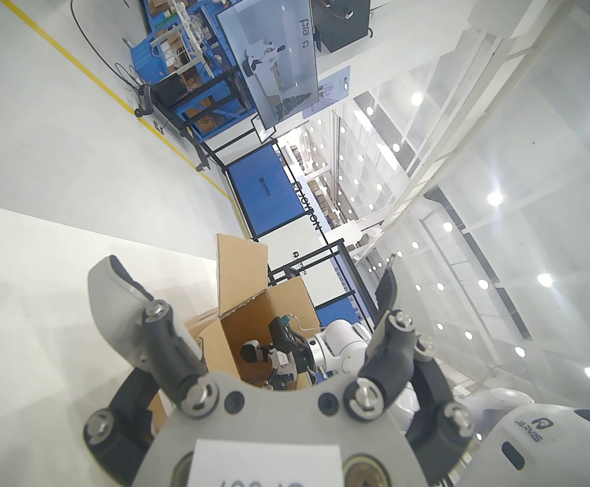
I'm trying to figure out if point (327, 281) or point (368, 166) is closer to the camera. Which?
Point (327, 281).

How far does point (521, 262) lie from the point of view of this shot?
Approx. 4.02 m.

Which is the far one, point (373, 98) or point (75, 206)?
Point (373, 98).

I need to know: is point (224, 201) nearer the camera than point (251, 212) is? Answer yes or no.
Yes.

Please estimate how far point (368, 166) lies from point (75, 206).
Approx. 6.83 m.

what is distance between point (373, 98) and point (521, 262)
Approx. 4.65 m.

